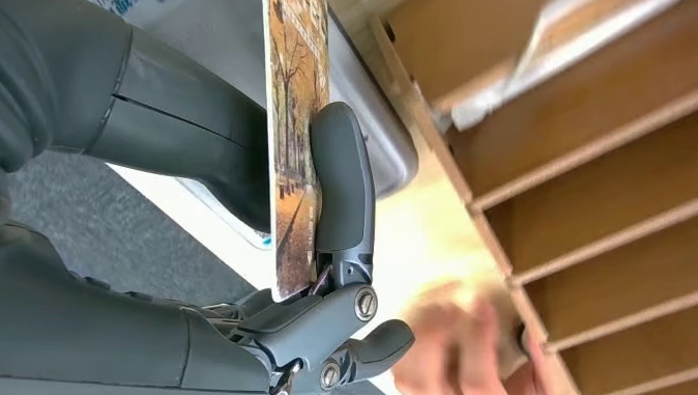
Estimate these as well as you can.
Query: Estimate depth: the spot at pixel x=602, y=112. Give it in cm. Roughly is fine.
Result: about 12cm
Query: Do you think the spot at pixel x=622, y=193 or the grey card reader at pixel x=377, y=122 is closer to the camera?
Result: the spot at pixel x=622, y=193
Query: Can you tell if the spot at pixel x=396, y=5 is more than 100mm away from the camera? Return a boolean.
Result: true
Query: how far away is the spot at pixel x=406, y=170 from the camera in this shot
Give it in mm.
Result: about 175mm
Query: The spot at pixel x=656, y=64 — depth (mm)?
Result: about 120mm
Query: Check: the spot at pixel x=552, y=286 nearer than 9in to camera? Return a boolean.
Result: true
